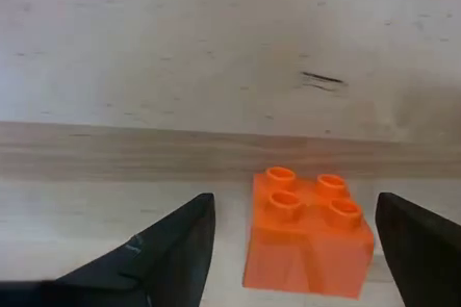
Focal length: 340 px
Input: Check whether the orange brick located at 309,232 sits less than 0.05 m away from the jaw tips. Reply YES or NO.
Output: YES
